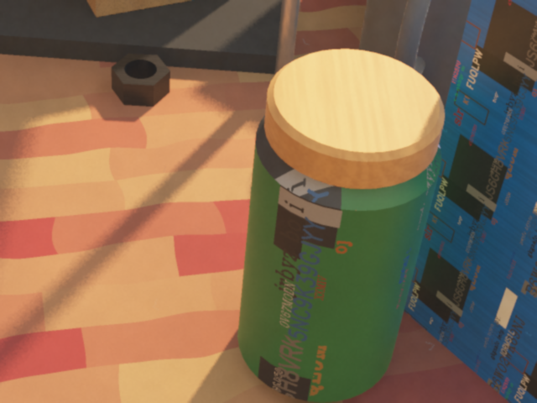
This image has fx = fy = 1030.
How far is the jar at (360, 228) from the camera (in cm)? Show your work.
Real span ≈ 6.0 cm
Edges: (249, 218), (423, 234)
Span in pixels = sqrt((423 - 249)^2 + (234 - 218)^2) = 175 px
Distance = focal length * real span / span in pixels = 1030 * 6.0 / 175 = 35.3 cm
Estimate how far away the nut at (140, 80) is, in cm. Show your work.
Real span ≈ 2.9 cm
Edges: (112, 80), (169, 80)
Span in pixels = 169 - 112 = 57 px
Distance = focal length * real span / span in pixels = 1030 * 2.9 / 57 = 52.4 cm
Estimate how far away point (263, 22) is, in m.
0.560
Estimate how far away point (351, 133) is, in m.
0.315
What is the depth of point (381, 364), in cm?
38.9
